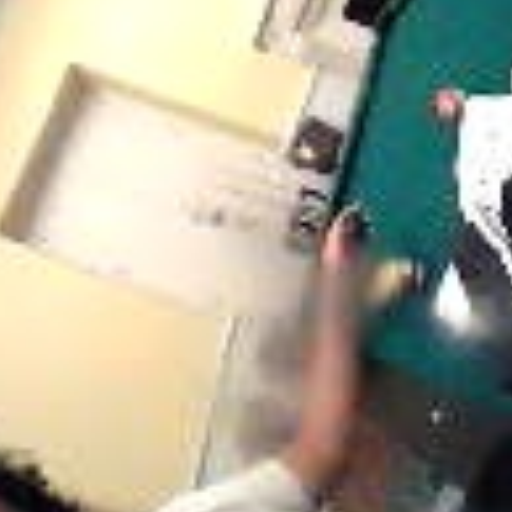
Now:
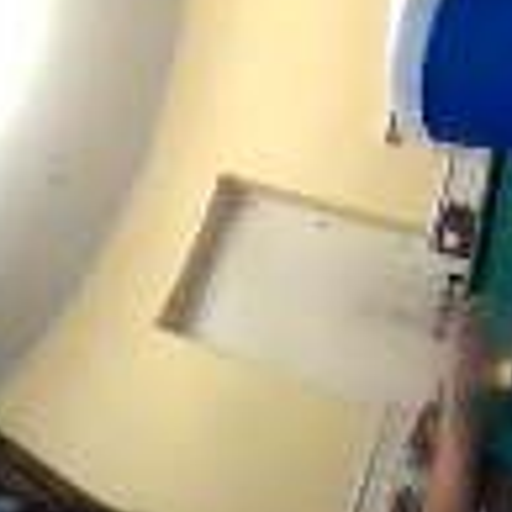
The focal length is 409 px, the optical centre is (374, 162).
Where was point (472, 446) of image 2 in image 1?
[352, 349]
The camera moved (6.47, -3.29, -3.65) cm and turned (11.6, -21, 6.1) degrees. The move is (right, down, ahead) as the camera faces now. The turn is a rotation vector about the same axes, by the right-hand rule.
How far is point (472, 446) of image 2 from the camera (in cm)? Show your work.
Match in image 1: (352, 349)
Lens distortion: too large to triangulate
Depth by eye ~ 55.4 cm
